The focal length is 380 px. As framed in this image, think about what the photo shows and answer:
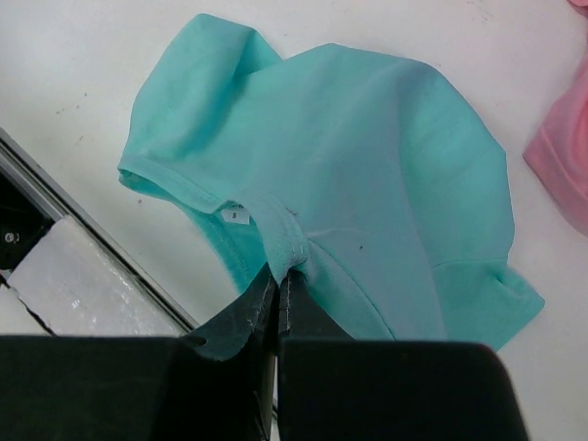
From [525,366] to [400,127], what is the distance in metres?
0.209

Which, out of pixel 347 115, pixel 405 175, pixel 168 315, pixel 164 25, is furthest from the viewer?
pixel 164 25

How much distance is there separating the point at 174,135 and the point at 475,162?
233mm

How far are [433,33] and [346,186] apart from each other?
212 mm

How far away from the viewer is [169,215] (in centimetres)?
36.8

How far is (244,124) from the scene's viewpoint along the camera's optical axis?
0.306 meters

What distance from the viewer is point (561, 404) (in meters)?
0.286

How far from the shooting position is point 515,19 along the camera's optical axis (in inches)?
13.33

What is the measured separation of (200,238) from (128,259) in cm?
7.6

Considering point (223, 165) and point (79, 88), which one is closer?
point (223, 165)

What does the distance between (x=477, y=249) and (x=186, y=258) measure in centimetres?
25.1

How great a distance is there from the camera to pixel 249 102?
1.057ft

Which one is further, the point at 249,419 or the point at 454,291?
the point at 454,291

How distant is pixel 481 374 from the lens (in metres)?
0.032

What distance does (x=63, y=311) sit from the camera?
1.204ft

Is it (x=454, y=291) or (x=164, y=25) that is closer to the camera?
(x=454, y=291)

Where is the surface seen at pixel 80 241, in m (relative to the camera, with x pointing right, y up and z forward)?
(-0.210, -0.020, 0.376)

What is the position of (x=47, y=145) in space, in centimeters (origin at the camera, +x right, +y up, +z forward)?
(-26.3, 8.0, 40.7)

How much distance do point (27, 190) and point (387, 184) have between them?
0.367m

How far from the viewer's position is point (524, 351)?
29.6 centimetres

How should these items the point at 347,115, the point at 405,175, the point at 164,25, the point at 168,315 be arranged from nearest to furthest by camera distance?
the point at 347,115 < the point at 405,175 < the point at 168,315 < the point at 164,25

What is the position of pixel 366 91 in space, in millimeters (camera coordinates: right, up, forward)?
(53, 94, 279)

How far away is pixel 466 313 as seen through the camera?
0.295 metres
